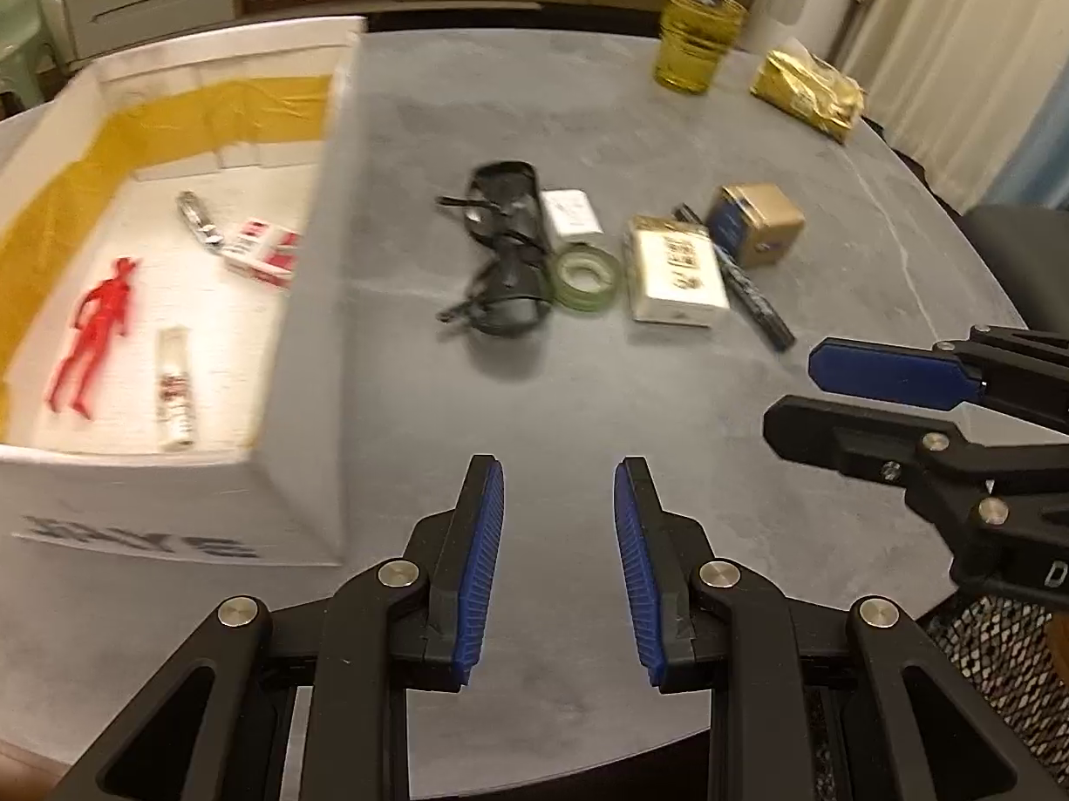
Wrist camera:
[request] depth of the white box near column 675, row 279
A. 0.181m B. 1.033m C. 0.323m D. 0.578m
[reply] C
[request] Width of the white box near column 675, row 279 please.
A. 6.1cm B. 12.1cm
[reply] A
